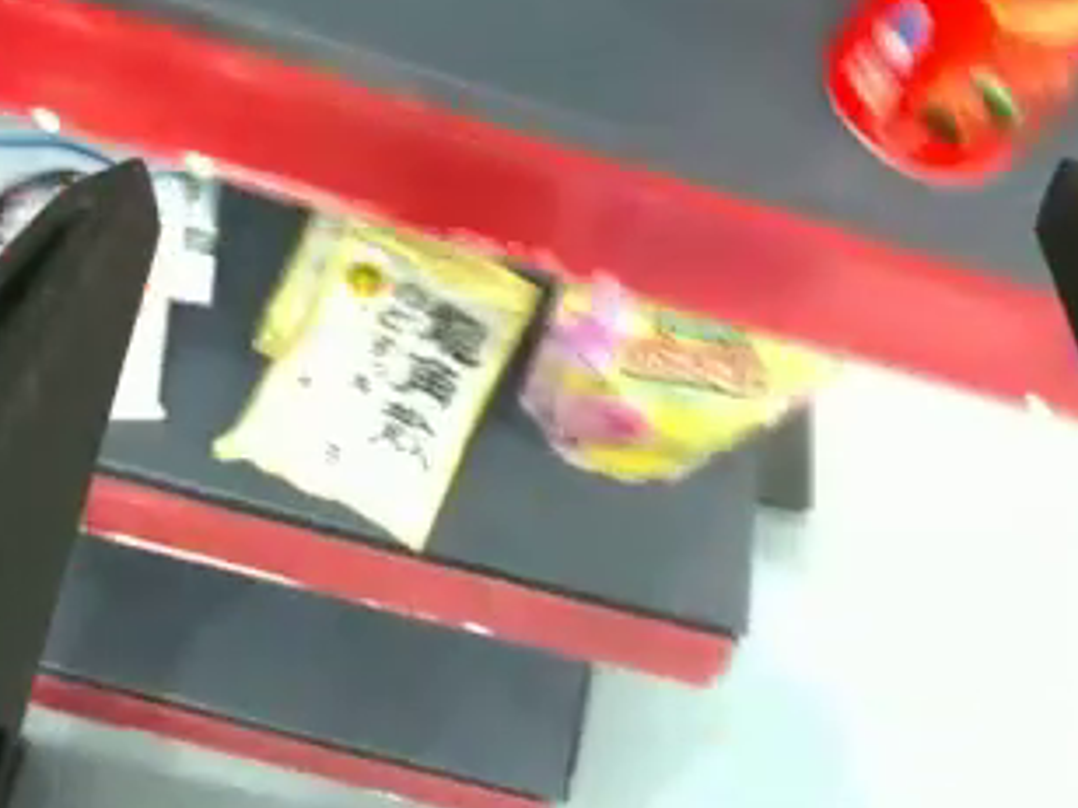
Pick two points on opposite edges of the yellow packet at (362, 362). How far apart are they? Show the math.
True size: about 14.1 cm
Edges: (277, 323), (480, 417)
Apparent size = sqrt((480 - 277)^2 + (417 - 323)^2) = 224 px
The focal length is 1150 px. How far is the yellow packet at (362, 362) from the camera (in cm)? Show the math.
Distance = focal length * true size / apparent size = 1150 * 14.1 / 224 = 72.4 cm
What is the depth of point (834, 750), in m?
1.207
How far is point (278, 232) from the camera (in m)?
0.775
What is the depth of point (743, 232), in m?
0.337
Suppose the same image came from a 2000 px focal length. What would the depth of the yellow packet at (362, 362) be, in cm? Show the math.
Distance = focal length * true size / apparent size = 2000 * 14.1 / 224 = 125.9 cm
